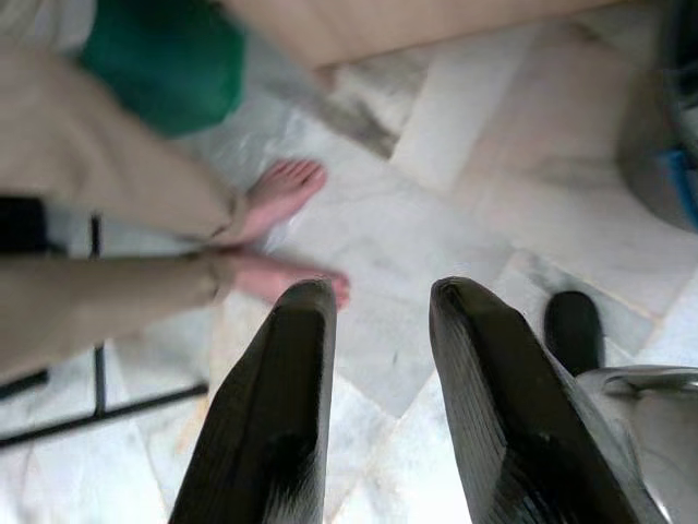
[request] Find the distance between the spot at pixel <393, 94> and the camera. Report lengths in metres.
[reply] The camera is 0.697 metres from the spot at pixel <393, 94>.
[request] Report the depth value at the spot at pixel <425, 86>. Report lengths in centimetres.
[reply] About 67.8 centimetres.
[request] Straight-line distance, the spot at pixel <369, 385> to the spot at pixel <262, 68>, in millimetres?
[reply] Looks like 595 millimetres.
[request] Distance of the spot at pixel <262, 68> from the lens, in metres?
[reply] Approximately 0.809 metres.
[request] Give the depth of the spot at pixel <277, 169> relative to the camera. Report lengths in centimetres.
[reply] Around 72.7 centimetres.
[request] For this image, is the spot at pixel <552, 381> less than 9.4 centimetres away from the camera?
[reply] yes
